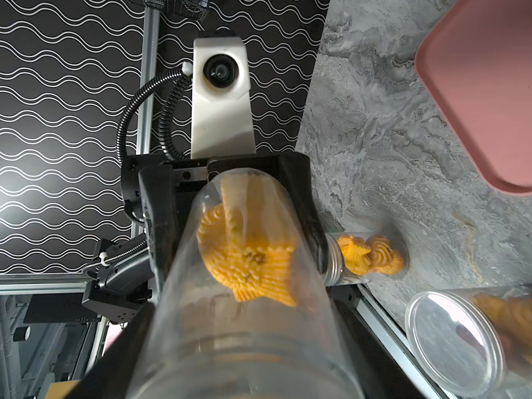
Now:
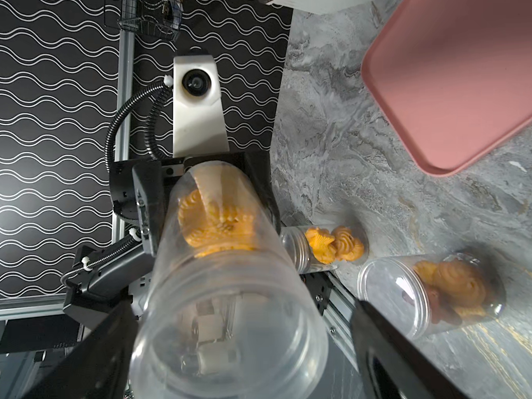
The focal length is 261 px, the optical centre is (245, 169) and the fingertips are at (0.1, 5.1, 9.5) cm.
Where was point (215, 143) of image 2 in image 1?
[241, 141]
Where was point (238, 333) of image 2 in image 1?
out of view
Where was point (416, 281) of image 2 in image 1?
[487, 326]
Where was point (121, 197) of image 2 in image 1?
[133, 196]
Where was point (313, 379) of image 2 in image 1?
out of view
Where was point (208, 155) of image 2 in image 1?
[236, 158]
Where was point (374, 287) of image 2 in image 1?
[429, 324]
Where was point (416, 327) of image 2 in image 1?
[487, 385]
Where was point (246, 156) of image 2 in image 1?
[281, 161]
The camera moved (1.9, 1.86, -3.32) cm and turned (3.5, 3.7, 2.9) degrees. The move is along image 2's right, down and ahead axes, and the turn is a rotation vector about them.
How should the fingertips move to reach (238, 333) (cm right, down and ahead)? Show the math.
Same point in image 1: out of view, so can't triangulate
Estimated depth ≈ 8.6 cm
Right of the camera ≈ -0.2 cm
Down from the camera ≈ 5.0 cm
From the fingertips = (right, down, depth) - fingertips = (-0.2, 5.0, 8.6) - (0.1, 5.1, 9.5) = (-0.3, -0.1, -0.9) cm
Would closing now pinch that exact spot? yes
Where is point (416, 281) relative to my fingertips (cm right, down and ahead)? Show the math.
Same point in image 1: (487, 326)
Lens distortion: small
Corrected for the turn = (487, 326) rotated by (-3.5, -3.7, -2.9) degrees = (473, 327)
Parallax in x = 473 - 416 = 57 px
Pixels from centre = 473 - 245 = 228 px
Depth = (focal length × move right - pixels from centre × move ahead) / parallax = (261 × 1.9 - 228 × (-3.32)) / 57 = (495.9 - (-756.96)) / 57 = 1252.86 / 57 = 22.0 cm
Right of the camera ≈ 14.5 cm
Down from the camera ≈ 8.8 cm
From the fingertips = (right, down, depth) - fingertips = (14.5, 8.8, 22.0) - (0.1, 5.1, 9.5) = (14.4, 3.7, 12.5) cm
Would closing now pinch that exact spot? no
